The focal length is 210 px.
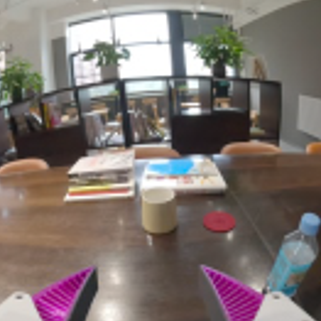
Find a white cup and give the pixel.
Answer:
(160, 209)

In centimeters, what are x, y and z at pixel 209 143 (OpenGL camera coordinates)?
(44.0, 16.0, -189.2)

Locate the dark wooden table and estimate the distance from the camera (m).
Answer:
(18, 244), 0.457 m

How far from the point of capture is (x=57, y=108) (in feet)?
5.913

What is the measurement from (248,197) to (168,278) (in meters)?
0.404

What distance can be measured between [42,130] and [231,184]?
5.519 feet

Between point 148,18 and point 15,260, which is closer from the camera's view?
point 15,260

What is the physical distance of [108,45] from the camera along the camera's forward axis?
1681 mm

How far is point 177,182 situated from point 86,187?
308 millimetres

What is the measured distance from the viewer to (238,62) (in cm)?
180.4

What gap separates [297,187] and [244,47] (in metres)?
1.650

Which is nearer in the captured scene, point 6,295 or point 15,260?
point 6,295

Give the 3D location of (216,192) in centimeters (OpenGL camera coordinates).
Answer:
(18.4, -10.0, -67.5)

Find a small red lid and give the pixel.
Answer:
(219, 224)

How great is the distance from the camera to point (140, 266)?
0.401 m

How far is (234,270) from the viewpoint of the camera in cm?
37.0

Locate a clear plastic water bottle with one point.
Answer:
[292,256]

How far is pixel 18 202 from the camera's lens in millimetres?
690

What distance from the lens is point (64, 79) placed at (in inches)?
222.49

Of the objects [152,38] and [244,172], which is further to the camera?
[152,38]

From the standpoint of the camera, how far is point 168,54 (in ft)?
18.774
